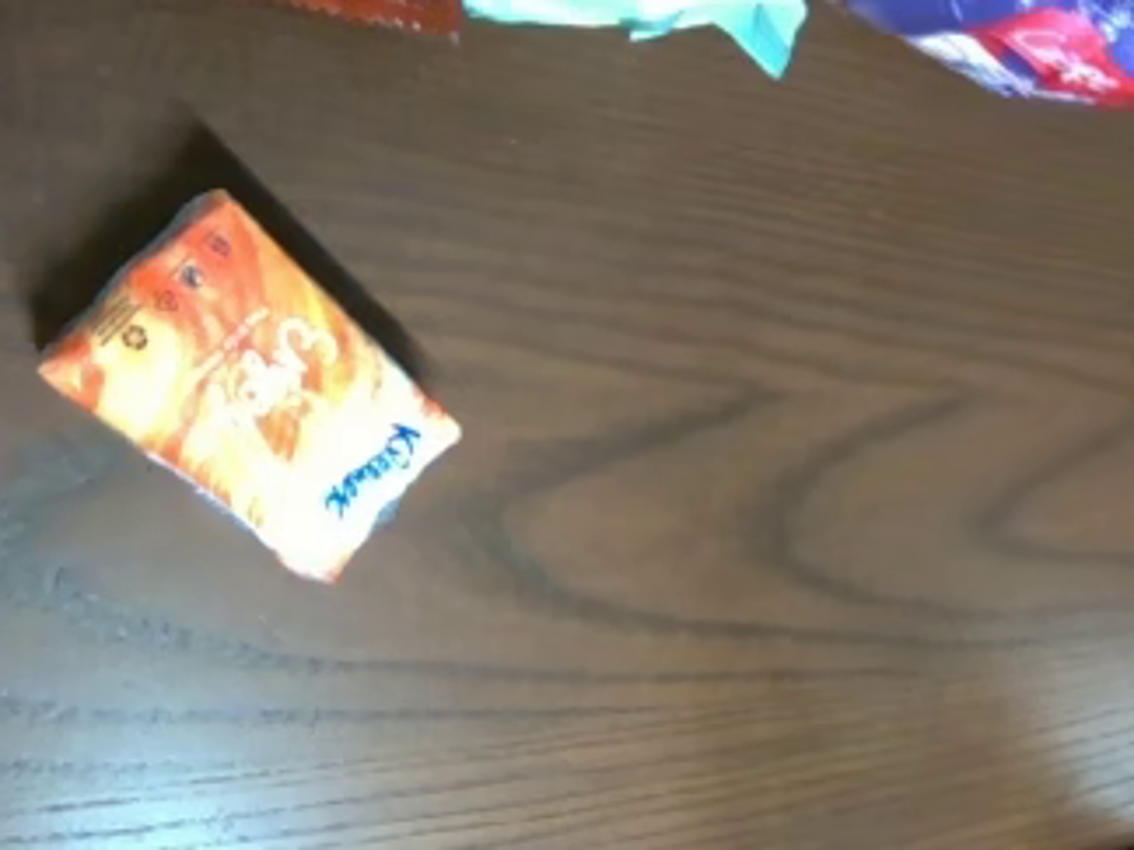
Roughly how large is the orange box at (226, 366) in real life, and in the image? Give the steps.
Real size ≈ 7.3 cm
Edge pixels: (120, 272), (387, 510)
Size in the image = √((387 − 120)² + (510 − 272)²) = 358 px
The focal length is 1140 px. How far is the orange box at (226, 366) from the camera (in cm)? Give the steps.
Distance = focal length × real size ÷ size in the image = 1140 × 7.3 ÷ 358 = 23.2 cm
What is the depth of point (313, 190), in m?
0.27
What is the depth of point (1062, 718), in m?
0.45
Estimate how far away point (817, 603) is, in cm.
37.4
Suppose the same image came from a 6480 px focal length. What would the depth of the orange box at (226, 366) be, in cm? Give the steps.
Distance = focal length × real size ÷ size in the image = 6480 × 7.3 ÷ 358 = 132.1 cm
